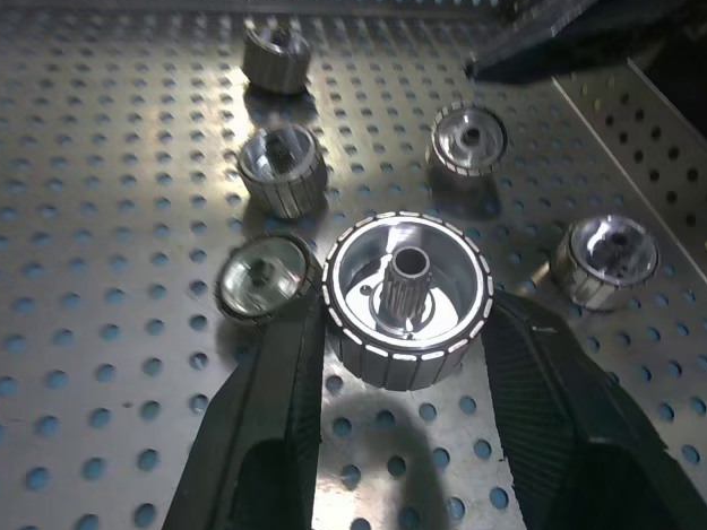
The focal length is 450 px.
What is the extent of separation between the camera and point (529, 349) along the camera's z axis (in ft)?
0.252

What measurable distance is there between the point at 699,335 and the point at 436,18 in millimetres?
304

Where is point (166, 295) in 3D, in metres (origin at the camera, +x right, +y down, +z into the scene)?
(-0.080, 0.013, 0.188)

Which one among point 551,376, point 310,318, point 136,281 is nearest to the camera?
point 551,376

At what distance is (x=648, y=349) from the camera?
0.653 ft

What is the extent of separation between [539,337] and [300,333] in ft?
0.141

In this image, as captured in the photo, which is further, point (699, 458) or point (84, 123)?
point (84, 123)

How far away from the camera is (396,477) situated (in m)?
0.155

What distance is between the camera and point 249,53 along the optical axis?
275 millimetres

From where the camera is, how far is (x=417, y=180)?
0.249m

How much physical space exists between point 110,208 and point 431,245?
0.172m

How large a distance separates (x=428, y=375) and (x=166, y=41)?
1.035 feet

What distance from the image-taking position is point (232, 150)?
0.814 ft

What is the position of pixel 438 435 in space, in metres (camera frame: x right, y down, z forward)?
(0.032, 0.064, 0.163)

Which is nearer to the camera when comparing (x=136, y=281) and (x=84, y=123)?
(x=136, y=281)

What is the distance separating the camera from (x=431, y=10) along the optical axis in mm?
366

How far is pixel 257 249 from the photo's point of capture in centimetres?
19.1

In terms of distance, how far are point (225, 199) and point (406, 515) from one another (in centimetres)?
16.5

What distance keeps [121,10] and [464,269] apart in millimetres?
354

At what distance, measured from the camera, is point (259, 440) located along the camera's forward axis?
0.203ft

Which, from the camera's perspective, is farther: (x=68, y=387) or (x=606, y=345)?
(x=606, y=345)

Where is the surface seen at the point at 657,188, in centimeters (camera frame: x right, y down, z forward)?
(18.3, -4.6, 26.2)

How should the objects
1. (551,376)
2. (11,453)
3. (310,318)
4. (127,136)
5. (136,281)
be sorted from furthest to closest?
(127,136)
(136,281)
(11,453)
(310,318)
(551,376)
